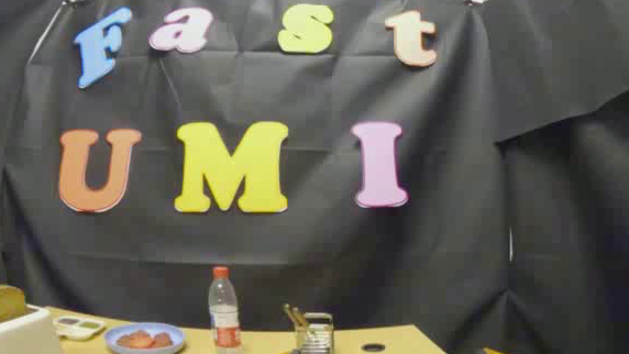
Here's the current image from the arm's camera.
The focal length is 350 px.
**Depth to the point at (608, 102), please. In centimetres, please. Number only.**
60.0

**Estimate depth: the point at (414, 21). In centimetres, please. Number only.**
123.4

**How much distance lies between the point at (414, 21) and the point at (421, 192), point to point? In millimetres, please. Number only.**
778

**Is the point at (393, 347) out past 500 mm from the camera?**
yep

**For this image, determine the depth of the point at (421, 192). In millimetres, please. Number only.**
1127

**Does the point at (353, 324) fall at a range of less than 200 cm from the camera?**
yep

